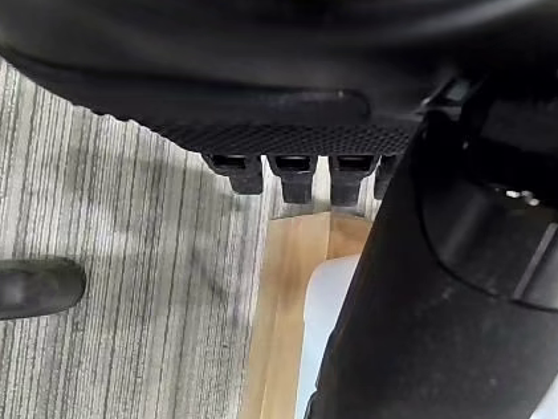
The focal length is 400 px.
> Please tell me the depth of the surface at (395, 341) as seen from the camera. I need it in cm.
6.9 centimetres
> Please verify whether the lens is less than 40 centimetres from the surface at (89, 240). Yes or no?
no
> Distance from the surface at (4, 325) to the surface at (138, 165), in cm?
24.1 centimetres
